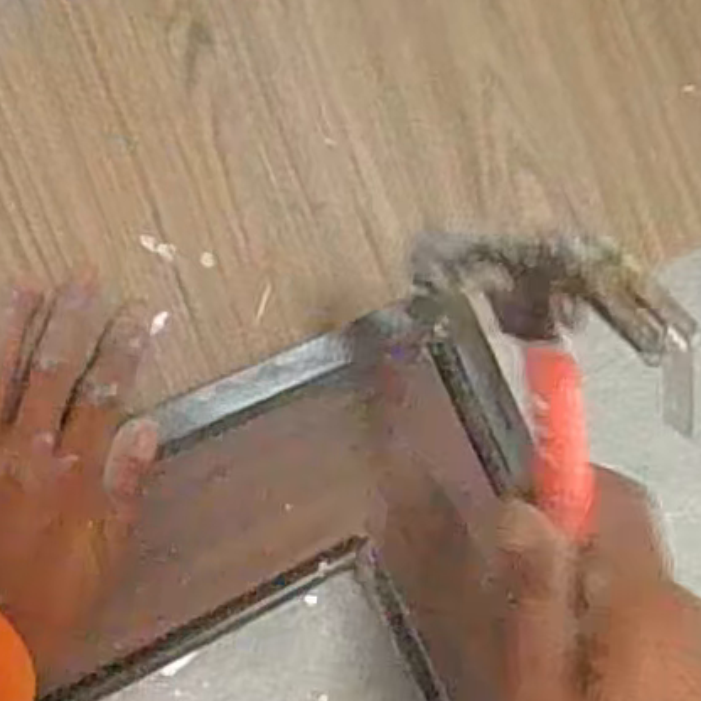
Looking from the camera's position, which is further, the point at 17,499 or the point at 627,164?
the point at 627,164

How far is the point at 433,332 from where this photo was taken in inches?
18.88

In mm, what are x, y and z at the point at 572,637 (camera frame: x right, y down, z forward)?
(73, 96, 347)

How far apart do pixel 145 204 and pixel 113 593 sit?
17.5cm

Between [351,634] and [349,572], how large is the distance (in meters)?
0.030

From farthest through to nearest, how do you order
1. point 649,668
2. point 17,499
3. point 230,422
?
1. point 230,422
2. point 17,499
3. point 649,668

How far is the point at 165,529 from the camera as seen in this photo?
1.440 ft

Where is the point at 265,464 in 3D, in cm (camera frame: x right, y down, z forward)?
(-4.0, 5.2, 46.2)

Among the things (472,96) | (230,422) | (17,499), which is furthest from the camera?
(472,96)

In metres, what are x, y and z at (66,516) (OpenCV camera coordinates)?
(-0.118, 0.069, 0.412)

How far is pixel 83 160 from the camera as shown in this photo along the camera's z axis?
456 mm

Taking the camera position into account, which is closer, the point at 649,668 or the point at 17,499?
the point at 649,668

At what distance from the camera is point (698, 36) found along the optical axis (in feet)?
1.783

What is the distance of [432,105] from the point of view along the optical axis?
508mm

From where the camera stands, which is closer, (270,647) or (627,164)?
(270,647)

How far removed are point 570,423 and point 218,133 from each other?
0.218 meters

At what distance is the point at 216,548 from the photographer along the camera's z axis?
17.85 inches

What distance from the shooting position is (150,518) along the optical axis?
1.425ft

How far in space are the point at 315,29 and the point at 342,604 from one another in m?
0.269

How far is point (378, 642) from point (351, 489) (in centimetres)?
7.2

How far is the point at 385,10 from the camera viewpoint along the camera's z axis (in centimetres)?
49.9

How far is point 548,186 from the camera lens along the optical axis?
0.524m

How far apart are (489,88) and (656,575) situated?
0.264 meters
